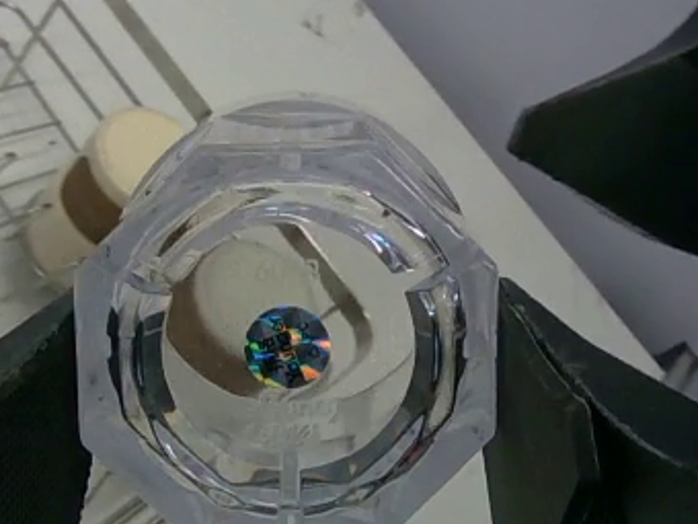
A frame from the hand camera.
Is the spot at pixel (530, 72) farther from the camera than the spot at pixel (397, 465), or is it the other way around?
The spot at pixel (530, 72).
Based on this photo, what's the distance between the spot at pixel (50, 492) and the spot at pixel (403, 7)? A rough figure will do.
31 inches.
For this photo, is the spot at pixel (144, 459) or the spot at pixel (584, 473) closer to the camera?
The spot at pixel (584, 473).
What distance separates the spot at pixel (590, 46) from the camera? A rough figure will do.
29 inches.
